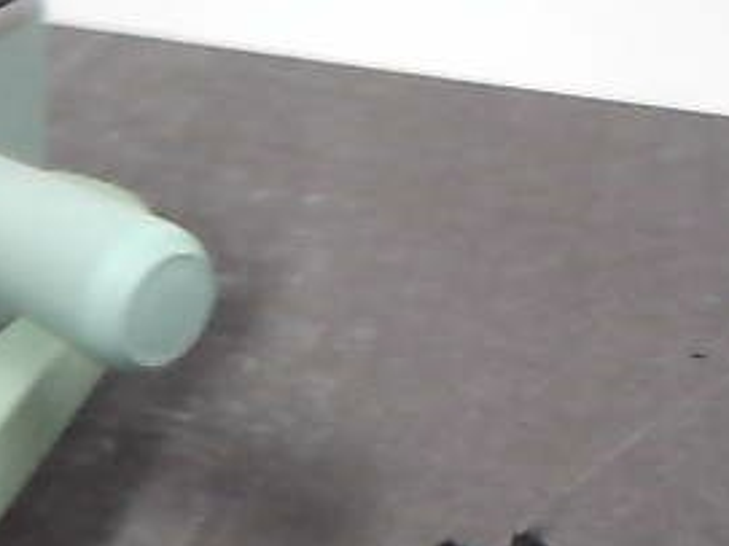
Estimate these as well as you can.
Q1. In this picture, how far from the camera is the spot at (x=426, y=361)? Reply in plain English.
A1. Around 44.6 centimetres.

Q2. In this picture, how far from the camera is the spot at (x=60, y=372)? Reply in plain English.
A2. Around 33.5 centimetres.

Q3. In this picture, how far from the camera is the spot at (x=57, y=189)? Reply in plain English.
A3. Around 26.6 centimetres.

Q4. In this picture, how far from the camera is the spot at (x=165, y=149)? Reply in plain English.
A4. Around 60.4 centimetres.

